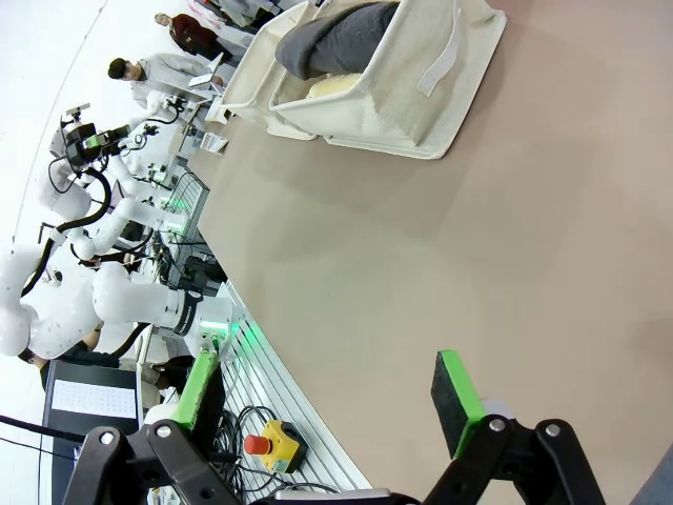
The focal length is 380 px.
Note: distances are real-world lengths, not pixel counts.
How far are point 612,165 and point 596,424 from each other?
0.19 meters

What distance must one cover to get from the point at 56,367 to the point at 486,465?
4.773 ft

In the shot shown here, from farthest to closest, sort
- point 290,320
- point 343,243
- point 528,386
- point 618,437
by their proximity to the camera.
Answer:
point 290,320 → point 343,243 → point 528,386 → point 618,437

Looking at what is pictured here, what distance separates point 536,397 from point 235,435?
2.648 feet

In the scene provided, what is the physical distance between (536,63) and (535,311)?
0.25 m

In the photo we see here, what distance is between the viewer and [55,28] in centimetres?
320.0

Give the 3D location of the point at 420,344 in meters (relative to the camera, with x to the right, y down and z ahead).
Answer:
(0.077, 0.079, 0.344)

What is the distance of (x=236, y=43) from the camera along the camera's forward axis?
4163 millimetres

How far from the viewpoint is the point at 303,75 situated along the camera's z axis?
486 mm

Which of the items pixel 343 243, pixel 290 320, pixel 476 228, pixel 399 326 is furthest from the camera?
pixel 290 320

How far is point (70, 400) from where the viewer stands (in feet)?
3.31

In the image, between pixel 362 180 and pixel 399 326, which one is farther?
pixel 362 180

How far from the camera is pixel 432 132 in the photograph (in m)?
0.38

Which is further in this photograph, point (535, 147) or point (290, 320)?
point (290, 320)

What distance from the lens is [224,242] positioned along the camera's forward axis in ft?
2.79

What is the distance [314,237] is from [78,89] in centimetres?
505.8

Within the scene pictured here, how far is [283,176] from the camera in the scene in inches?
27.47

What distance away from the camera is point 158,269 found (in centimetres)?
221.4

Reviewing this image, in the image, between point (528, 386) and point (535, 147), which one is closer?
point (528, 386)

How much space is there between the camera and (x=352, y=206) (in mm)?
493

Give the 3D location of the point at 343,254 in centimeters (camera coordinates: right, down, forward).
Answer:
(0.7, -0.8, 47.9)

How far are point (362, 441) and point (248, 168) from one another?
69.1 cm

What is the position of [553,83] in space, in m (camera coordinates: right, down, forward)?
(0.204, -0.167, 0.292)
